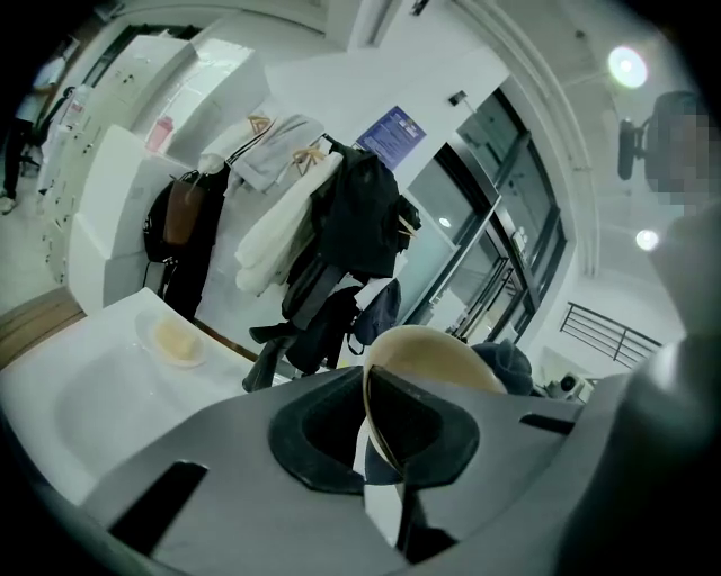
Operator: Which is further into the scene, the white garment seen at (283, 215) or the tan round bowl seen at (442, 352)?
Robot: the white garment
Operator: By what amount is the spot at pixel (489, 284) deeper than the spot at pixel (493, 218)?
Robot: about 29 cm
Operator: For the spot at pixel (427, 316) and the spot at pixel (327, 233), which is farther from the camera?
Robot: the spot at pixel (427, 316)
